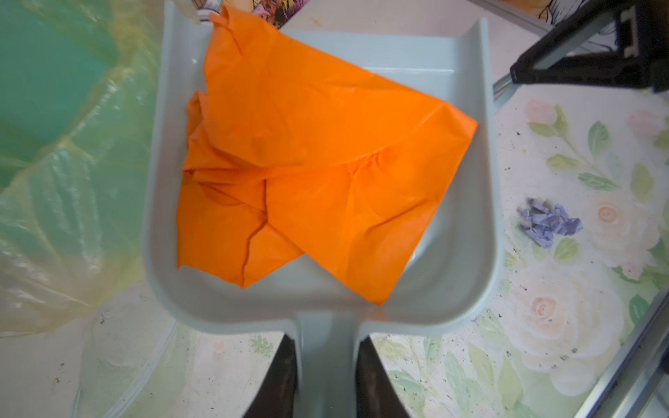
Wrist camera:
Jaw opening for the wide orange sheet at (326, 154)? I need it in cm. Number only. 10.1
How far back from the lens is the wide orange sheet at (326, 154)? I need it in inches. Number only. 3.4
